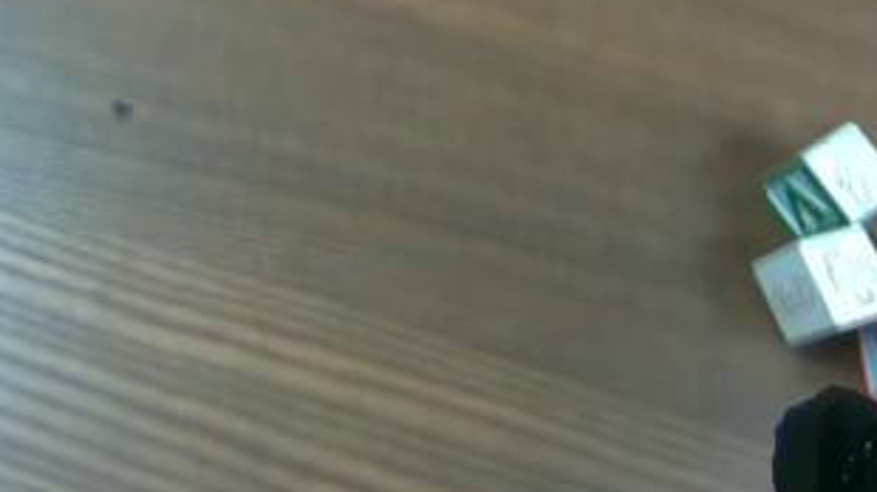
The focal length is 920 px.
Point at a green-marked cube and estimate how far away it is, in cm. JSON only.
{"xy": [827, 190], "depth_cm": 32.4}
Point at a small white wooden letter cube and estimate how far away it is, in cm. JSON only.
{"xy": [827, 284], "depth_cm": 30.7}
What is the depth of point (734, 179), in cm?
35.4
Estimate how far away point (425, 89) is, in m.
0.345
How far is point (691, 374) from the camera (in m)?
0.316
